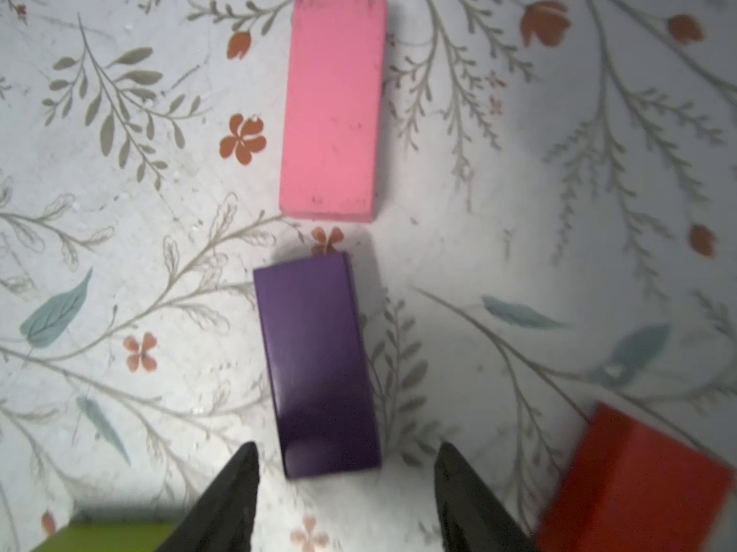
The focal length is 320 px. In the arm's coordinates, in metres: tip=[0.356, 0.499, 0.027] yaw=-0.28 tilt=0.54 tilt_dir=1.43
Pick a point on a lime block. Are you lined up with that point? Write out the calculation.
Lime block: pixel (100, 547)
Spot straight below the gripper: (351, 460)
Gap right in the picture ≈ -0.080 m
Gap up in the picture ≈ -0.030 m
Picture right, in the arm's axes = (cos(yaw), sin(yaw)) = (cos(-0.28), sin(-0.28)) = (0.961, -0.276)
Picture up, in the arm's axes = (-sin(yaw), cos(yaw)) = (0.276, 0.961)
Move = gap right × picture right + gap up × picture up = -0.080 × (0.961, -0.276) + (-0.030) × (0.276, 0.961) = (-0.085, -0.007) m
Target = tip + move = (0.356, 0.499) + (-0.085, -0.007) = (0.271, 0.492) m
Distance to move = √((-0.085)² + (-0.007)²) = 0.085 m
Lined up (within 0.02 m)? 0.085 ≥ 0.02, so no
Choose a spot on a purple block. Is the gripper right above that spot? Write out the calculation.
Purple block: pixel (320, 367)
Spot straight below the gripper: (351, 460)
Gap right in the picture ≈ -0.009 m
Gap up in the picture ≈ 0.027 m
Picture right, in the arm's axes = (cos(yaw), sin(yaw)) = (cos(-0.28), sin(-0.28)) = (0.961, -0.276)
Picture up, in the arm's axes = (-sin(yaw), cos(yaw)) = (0.276, 0.961)
Move = gap right × picture right + gap up × picture up = -0.009 × (0.961, -0.276) + 0.027 × (0.276, 0.961) = (-0.001, 0.028) m
Target = tip + move = (0.356, 0.499) + (-0.001, 0.028) = (0.355, 0.527) m
Distance to move = √((-0.001)² + 0.028²) = 0.028 m
Lined up (within 0.02 m)? 0.028 ≥ 0.02, so no
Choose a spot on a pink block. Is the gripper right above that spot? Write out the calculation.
Pink block: pixel (331, 107)
Spot straight below the gripper: (351, 460)
Gap right in the picture ≈ -0.006 m
Gap up in the picture ≈ 0.095 m
Picture right, in the arm's axes = (cos(yaw), sin(yaw)) = (cos(-0.28), sin(-0.28)) = (0.961, -0.276)
Picture up, in the arm's axes = (-sin(yaw), cos(yaw)) = (0.276, 0.961)
Move = gap right × picture right + gap up × picture up = -0.006 × (0.961, -0.276) + 0.095 × (0.276, 0.961) = (0.020, 0.093) m
Target = tip + move = (0.356, 0.499) + (0.020, 0.093) = (0.376, 0.592) m
Distance to move = √(0.020² + 0.093²) = 0.095 m
Lined up (within 0.02 m)? 0.095 ≥ 0.02, so no
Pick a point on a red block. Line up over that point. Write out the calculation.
Red block: pixel (633, 487)
Spot straight below the gripper: (351, 460)
Gap right in the picture ≈ 0.075 m
Gap up in the picture ≈ -0.001 m
Picture right, in the arm's axes = (cos(yaw), sin(yaw)) = (cos(-0.28), sin(-0.28)) = (0.961, -0.276)
Picture up, in the arm's axes = (-sin(yaw), cos(yaw)) = (0.276, 0.961)
Move = gap right × picture right + gap up × picture up = 0.075 × (0.961, -0.276) + (-0.001) × (0.276, 0.961) = (0.072, -0.022) m
Target = tip + move = (0.356, 0.499) + (0.072, -0.022) = (0.428, 0.477) m
Distance to move = √(0.072² + (-0.022)²) = 0.075 m
Lined up before moving (within 0.02 m)? 0.075 ≥ 0.02, so no
